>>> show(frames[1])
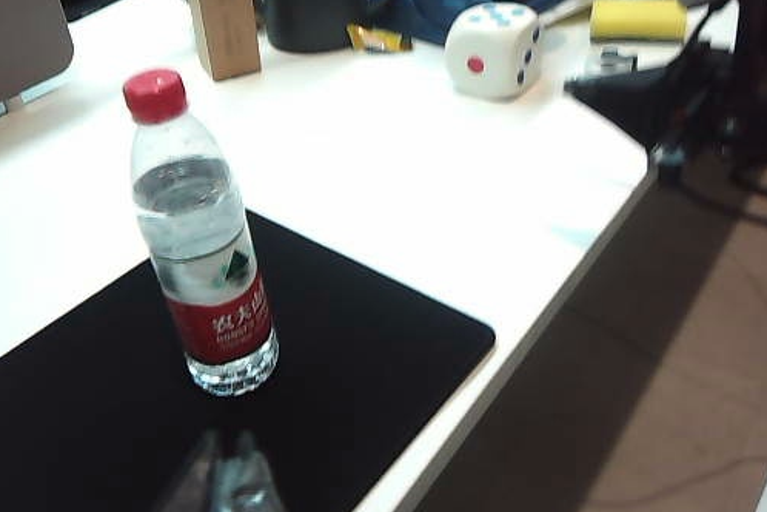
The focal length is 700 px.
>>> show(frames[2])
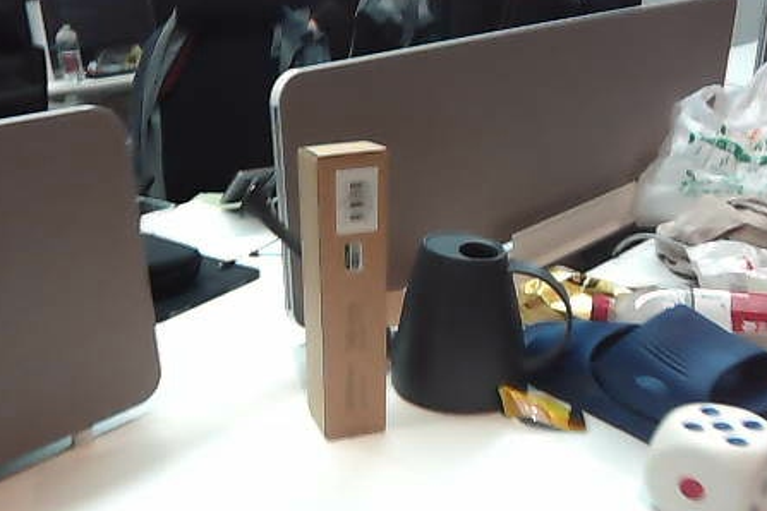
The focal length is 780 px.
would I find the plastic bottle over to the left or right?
right

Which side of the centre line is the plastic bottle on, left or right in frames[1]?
left

